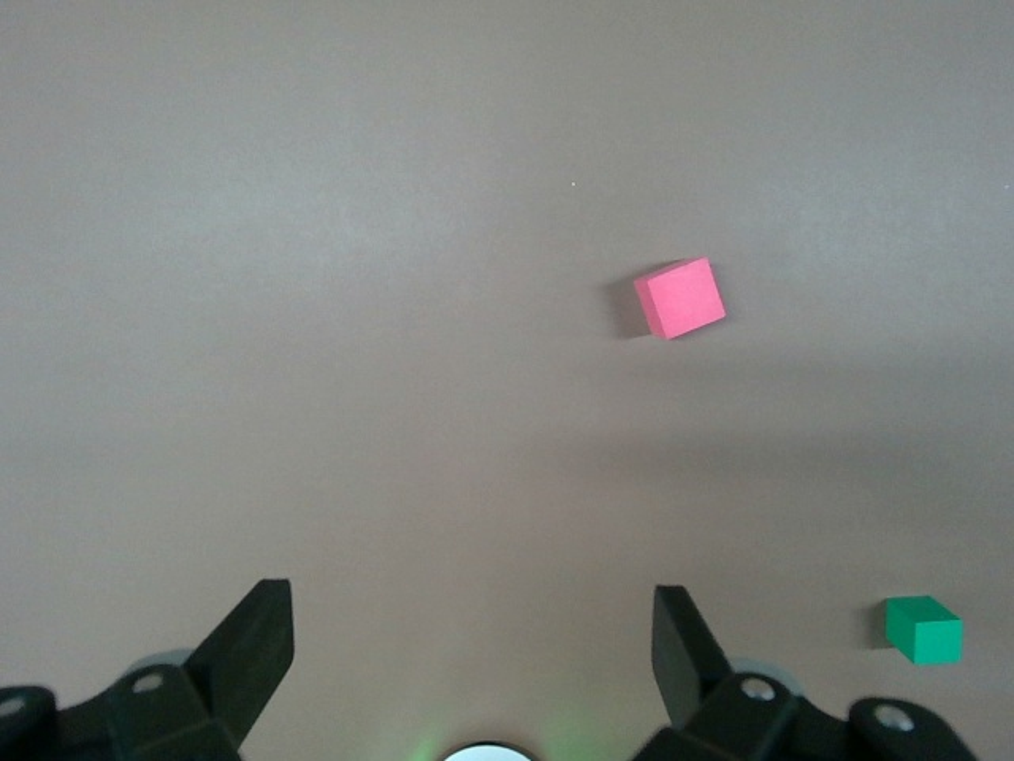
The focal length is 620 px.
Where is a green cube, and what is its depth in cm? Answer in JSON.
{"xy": [924, 630], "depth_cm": 64.0}
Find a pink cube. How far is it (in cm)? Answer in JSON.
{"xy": [682, 300], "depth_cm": 57.0}
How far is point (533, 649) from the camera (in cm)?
69.6
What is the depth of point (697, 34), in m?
0.584
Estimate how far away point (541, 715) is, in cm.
71.1
